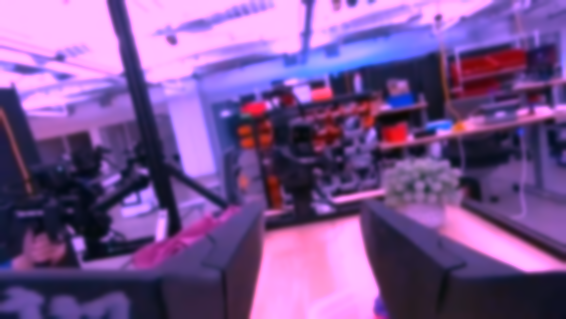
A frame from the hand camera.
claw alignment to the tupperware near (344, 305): right 2.5 inches / down 9.2 inches
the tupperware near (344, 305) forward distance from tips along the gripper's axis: 6.7 inches
